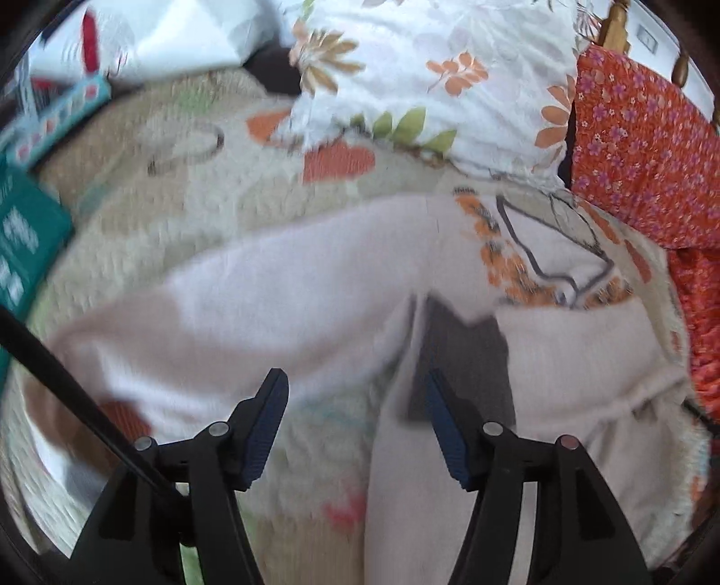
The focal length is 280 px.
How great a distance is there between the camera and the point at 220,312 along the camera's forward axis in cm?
18.2

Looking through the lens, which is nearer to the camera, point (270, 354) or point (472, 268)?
point (270, 354)

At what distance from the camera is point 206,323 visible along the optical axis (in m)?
0.17

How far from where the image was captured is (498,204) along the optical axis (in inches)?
11.20

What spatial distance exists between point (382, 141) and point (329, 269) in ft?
0.68

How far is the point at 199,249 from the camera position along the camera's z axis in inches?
8.11

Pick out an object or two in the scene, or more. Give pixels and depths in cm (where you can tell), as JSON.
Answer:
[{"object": "black cable", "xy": [68, 378]}, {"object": "white floral pillow", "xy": [432, 77], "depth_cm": 24.1}, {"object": "teal box", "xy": [27, 239]}, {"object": "pale pink sweater", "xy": [315, 288], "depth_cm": 21.0}, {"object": "orange-red flowered cushion", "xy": [644, 149]}, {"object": "quilted bedspread", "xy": [189, 198], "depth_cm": 23.1}]

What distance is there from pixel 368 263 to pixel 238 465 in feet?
0.62

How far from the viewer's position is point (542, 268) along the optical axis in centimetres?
24.6

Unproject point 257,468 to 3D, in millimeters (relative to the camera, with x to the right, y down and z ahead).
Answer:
(-30, 51, 70)

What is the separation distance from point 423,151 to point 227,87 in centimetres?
40.0

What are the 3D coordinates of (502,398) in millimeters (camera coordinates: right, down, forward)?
(101, 67, 163)

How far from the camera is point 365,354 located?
0.621ft

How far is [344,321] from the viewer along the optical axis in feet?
0.66

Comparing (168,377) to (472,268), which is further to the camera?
(472,268)

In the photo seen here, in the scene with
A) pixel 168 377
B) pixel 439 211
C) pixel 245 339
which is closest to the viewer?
pixel 168 377

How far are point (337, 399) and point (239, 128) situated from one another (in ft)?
1.17

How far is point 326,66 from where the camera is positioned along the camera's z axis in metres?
0.26
